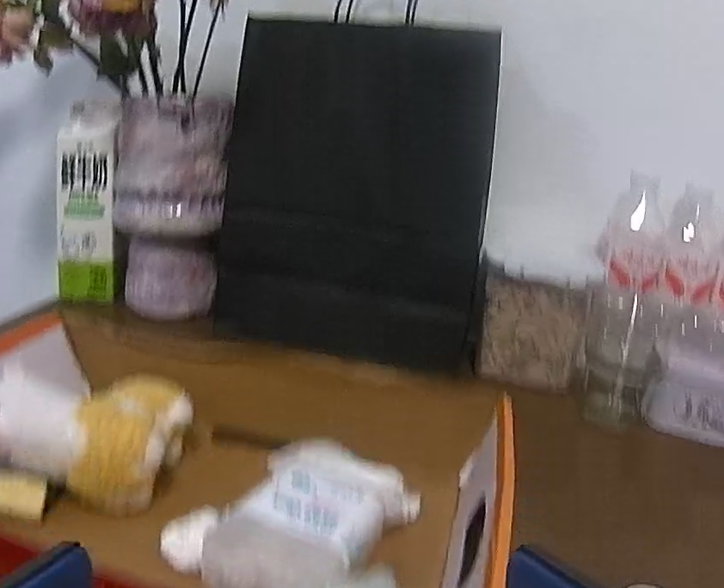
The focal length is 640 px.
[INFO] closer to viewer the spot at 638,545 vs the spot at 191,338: the spot at 638,545
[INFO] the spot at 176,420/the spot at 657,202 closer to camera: the spot at 176,420
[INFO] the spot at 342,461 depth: 347 millimetres
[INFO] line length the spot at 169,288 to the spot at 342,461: 394 millimetres
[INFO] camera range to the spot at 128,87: 640 millimetres
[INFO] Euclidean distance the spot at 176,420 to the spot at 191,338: 270 millimetres
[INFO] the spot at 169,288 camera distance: 674 millimetres
